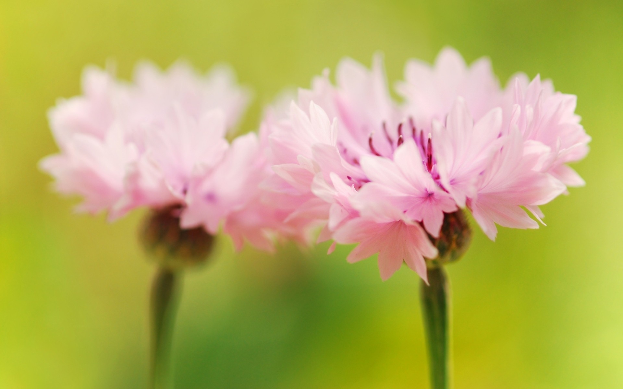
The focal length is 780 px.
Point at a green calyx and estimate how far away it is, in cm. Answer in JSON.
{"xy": [174, 240], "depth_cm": 11.9}
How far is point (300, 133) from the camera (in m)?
0.096
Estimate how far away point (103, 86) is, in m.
0.121
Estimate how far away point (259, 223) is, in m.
0.112
